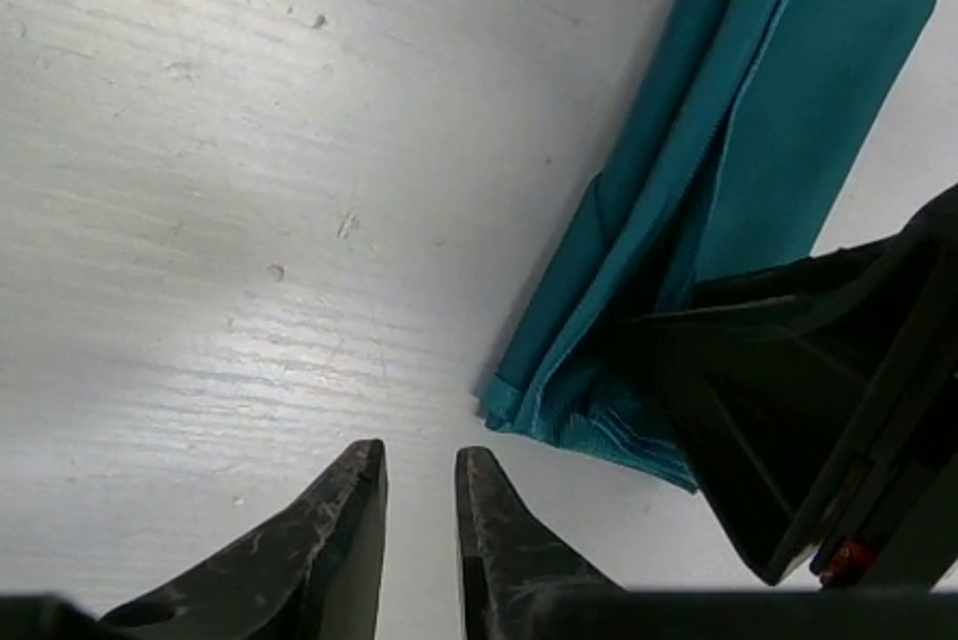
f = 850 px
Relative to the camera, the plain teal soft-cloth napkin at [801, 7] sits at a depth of 23 centimetres.
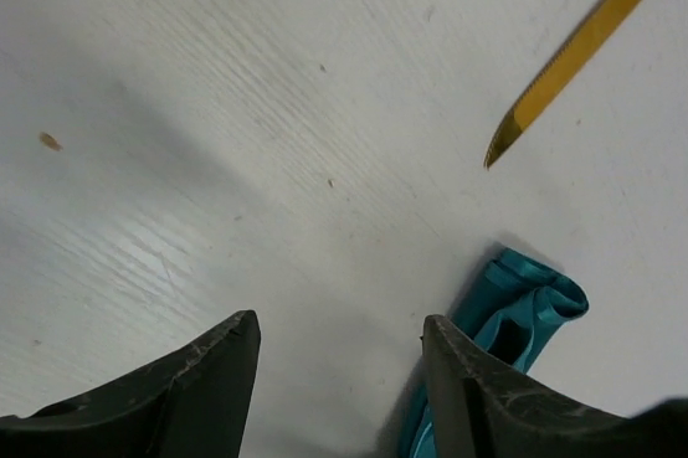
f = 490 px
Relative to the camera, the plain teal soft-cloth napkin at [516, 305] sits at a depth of 27 centimetres.
